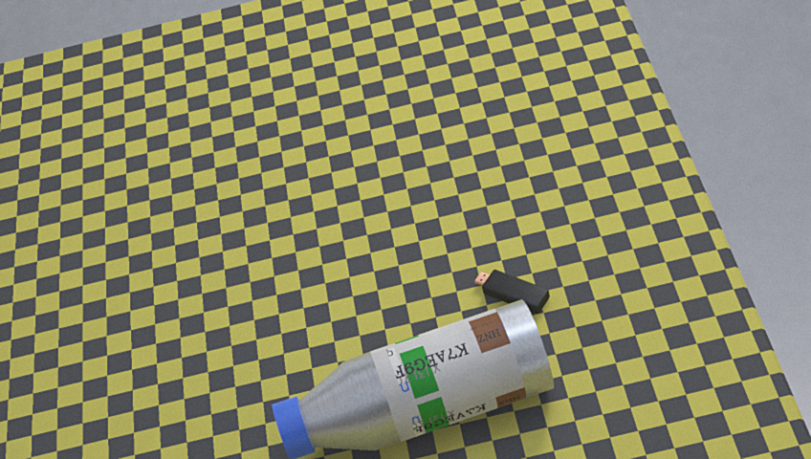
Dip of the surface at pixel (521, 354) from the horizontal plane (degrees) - 42 deg
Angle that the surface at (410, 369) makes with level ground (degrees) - 15 deg
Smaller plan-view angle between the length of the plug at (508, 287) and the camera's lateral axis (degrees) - 33 deg
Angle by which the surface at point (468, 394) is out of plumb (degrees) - 23 deg
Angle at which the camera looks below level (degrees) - 48 deg
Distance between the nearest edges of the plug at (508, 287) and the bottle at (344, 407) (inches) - 0.7 inches
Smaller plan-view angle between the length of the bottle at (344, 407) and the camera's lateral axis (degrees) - 16 deg
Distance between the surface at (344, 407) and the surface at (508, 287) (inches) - 5.0 inches
